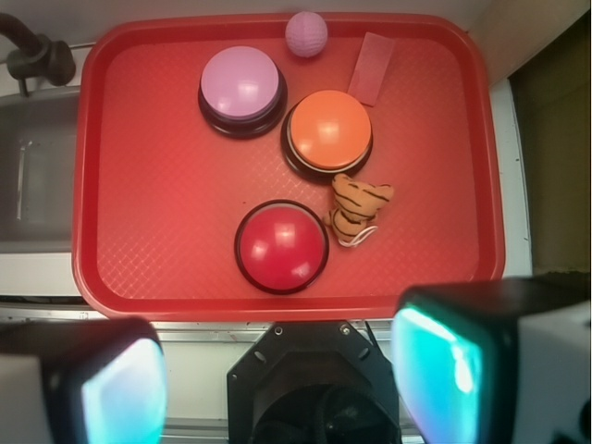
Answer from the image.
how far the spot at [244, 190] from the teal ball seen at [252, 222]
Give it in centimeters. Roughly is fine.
I'd need a view that shows the teal ball, and this one doesn't.

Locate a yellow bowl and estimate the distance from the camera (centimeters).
I'd need a view that shows the yellow bowl, and this one doesn't.

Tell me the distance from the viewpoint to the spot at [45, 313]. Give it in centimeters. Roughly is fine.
32 cm

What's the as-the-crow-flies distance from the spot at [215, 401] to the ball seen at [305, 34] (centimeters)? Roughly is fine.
38 cm

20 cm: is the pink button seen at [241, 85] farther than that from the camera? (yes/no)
yes

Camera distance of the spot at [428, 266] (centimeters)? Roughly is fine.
31 cm

